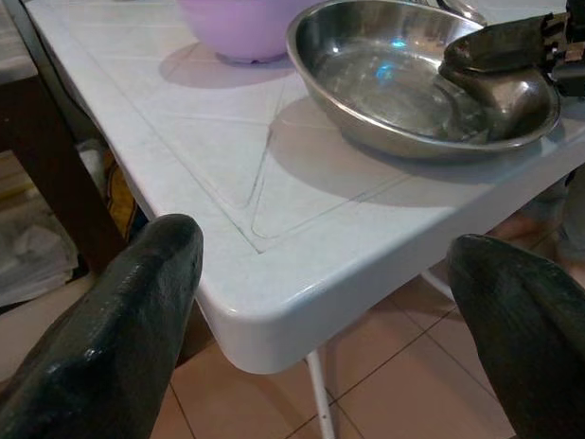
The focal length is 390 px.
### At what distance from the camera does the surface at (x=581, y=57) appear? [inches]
It's roughly 8.8 in from the lens.

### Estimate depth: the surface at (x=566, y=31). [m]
The surface at (x=566, y=31) sits about 0.227 m away.

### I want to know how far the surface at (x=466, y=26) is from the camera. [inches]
11.4 in from the camera.

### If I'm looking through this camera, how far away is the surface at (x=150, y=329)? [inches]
I'd say 2.7 in.

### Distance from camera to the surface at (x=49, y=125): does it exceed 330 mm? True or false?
true

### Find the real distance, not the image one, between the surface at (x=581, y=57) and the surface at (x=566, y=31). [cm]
They're about 1.8 cm apart.

